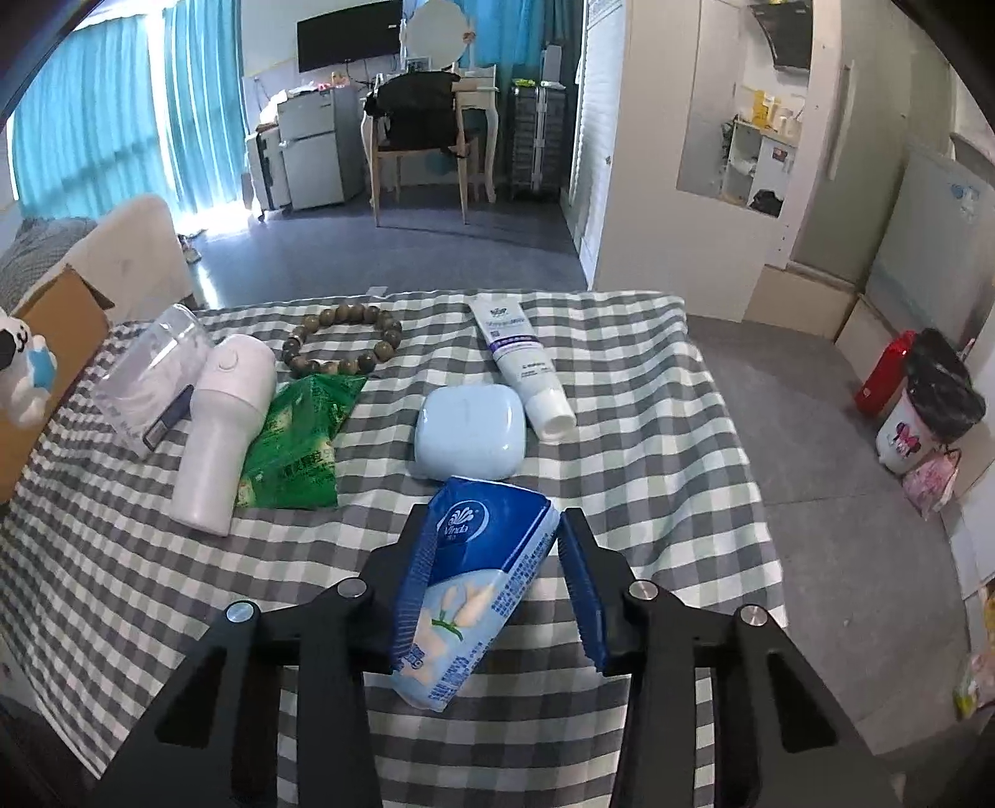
toward the cloth at <516, 730>, the camera-relative depth direction for the white tube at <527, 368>: closer
Sliding the cloth at <516, 730> over to the white tube would move it in the image in this vertical direction: up.
